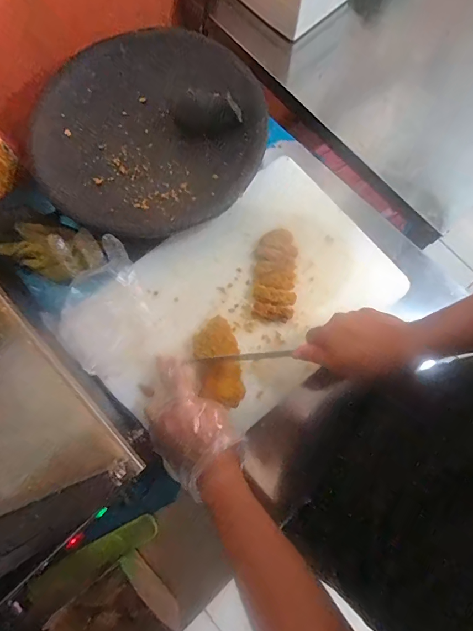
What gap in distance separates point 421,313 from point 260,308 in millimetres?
246

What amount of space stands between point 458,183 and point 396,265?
1.148 meters

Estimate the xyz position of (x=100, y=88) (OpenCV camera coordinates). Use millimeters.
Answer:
(-215, -359, 622)

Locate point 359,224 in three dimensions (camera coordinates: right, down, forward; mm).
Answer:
(194, -144, 619)

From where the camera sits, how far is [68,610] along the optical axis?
0.462m

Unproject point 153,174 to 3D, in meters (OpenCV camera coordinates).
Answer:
(-0.126, -0.214, 0.597)

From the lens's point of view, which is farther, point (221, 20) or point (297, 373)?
point (221, 20)

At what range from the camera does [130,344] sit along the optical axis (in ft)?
1.837

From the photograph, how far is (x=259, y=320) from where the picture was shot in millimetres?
577

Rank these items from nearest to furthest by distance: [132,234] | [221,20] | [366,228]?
[132,234], [366,228], [221,20]

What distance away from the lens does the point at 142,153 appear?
60.5 centimetres

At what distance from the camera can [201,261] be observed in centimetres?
60.2

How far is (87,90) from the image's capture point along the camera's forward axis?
0.619 m

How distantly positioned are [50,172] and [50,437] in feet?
1.207

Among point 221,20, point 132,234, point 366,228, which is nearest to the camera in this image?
point 132,234

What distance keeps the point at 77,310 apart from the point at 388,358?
1.330 ft

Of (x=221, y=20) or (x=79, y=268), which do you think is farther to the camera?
(x=221, y=20)

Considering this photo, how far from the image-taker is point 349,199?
0.629 metres

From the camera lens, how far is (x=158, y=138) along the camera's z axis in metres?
0.609

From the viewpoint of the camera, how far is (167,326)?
1.889ft

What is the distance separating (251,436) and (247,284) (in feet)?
1.049

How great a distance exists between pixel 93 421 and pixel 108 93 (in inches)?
20.03

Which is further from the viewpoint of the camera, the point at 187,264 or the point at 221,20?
the point at 221,20
